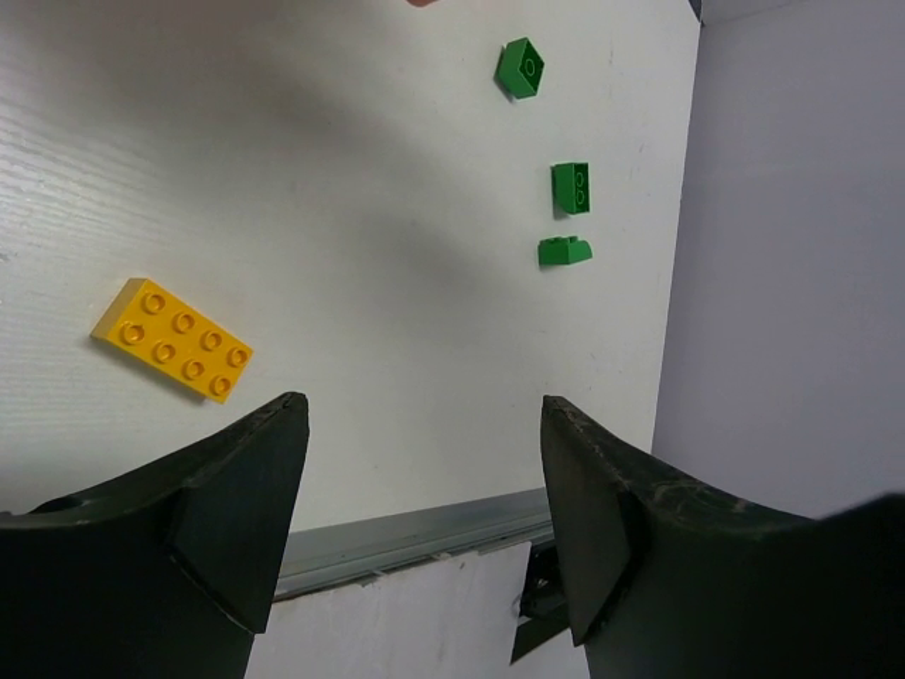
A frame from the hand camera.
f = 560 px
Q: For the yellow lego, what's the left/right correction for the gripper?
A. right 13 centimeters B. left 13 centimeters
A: B. left 13 centimeters
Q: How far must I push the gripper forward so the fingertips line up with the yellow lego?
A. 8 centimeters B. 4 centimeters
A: A. 8 centimeters
